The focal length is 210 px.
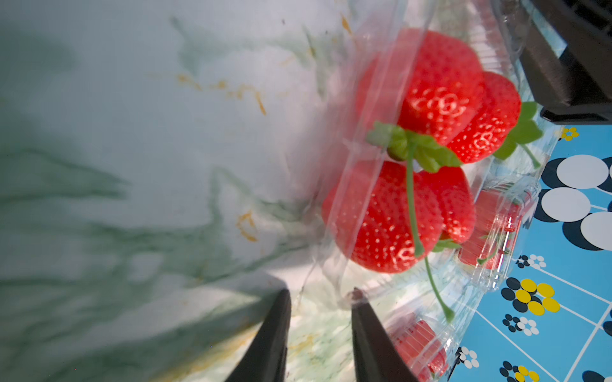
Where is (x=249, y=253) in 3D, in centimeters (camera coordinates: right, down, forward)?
(-2.5, 2.6, 8.0)

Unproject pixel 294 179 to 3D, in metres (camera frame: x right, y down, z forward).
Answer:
(-0.008, 0.000, 0.081)

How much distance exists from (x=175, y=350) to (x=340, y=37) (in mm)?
116

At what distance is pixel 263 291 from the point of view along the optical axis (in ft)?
0.295

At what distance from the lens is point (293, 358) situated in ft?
0.391

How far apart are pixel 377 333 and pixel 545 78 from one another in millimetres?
162

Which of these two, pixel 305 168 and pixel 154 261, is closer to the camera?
pixel 154 261

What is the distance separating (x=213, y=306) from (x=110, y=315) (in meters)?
0.029

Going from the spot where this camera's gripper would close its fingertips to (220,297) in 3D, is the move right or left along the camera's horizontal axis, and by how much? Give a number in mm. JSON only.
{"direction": "left", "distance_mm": 35}

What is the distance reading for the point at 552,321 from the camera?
0.523 meters

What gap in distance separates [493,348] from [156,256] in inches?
32.80

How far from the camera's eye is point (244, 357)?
62 millimetres

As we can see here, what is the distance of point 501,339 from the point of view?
0.567 meters

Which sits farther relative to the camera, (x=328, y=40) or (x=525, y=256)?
(x=525, y=256)

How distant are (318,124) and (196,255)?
5.8 centimetres

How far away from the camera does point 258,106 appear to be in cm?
6.5

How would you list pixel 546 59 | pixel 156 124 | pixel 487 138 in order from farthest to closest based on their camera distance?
pixel 546 59, pixel 487 138, pixel 156 124

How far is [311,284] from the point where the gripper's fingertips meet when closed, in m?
0.013

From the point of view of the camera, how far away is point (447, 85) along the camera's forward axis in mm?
73

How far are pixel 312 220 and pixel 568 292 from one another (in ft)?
2.564

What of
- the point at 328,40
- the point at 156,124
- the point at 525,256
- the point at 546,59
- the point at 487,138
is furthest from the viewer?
the point at 525,256

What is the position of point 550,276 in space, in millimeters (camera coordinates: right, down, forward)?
(592, 231, 540)

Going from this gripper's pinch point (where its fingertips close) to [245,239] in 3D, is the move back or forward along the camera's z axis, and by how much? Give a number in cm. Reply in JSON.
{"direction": "back", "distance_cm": 1.8}

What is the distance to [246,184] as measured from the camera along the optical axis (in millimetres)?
70

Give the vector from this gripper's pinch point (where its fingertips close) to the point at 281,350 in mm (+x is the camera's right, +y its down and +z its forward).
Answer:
(-14, 12, -12)

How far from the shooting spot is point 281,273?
9.3 cm

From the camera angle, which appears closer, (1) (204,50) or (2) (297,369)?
(1) (204,50)
